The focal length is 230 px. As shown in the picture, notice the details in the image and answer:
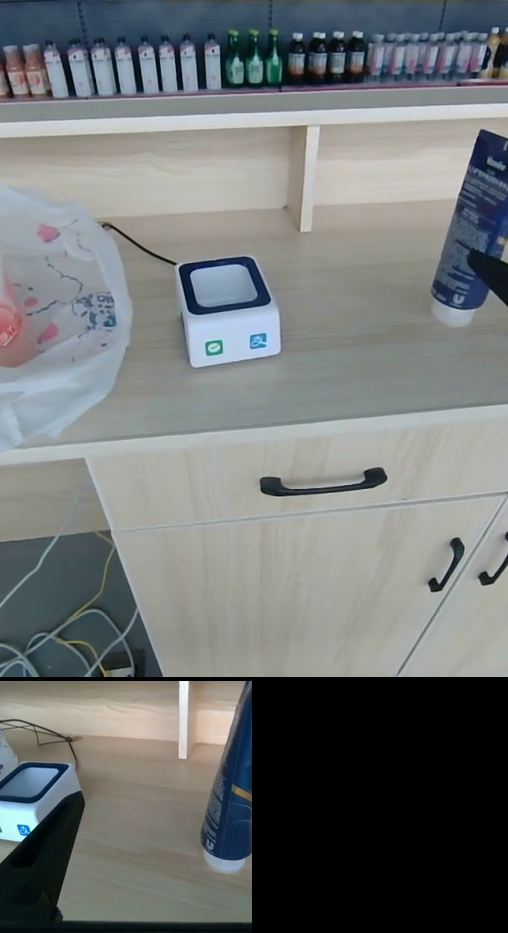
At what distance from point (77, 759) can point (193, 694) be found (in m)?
0.287

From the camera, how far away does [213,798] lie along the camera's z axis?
0.195 meters

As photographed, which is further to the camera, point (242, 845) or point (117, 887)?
point (117, 887)

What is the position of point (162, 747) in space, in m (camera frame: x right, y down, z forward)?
(0.088, -0.141, 0.539)

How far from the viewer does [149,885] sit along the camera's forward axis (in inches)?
9.76

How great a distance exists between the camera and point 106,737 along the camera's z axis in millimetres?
653

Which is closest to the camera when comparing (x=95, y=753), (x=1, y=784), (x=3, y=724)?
(x=1, y=784)

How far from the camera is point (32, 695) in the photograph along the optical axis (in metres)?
0.714

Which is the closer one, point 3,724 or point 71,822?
point 71,822

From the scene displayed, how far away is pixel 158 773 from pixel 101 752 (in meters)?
0.187

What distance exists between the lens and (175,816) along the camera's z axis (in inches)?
12.99

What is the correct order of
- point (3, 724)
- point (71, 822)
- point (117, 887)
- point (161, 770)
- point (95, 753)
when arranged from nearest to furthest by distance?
point (71, 822) → point (117, 887) → point (161, 770) → point (95, 753) → point (3, 724)

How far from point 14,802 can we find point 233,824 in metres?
0.256

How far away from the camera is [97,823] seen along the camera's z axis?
1.134 feet

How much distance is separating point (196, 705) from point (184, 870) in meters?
0.378

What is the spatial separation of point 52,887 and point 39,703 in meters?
0.748

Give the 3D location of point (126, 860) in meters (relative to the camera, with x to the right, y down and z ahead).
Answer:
(0.001, 0.065, 0.281)

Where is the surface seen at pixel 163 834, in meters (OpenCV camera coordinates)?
(0.052, 0.037, 0.305)

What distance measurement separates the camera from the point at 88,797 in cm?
40.7

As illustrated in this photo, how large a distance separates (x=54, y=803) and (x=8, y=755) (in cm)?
19.4

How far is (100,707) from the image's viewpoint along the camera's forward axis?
62.4 cm

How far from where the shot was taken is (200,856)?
265 millimetres

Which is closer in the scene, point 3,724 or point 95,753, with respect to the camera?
point 95,753
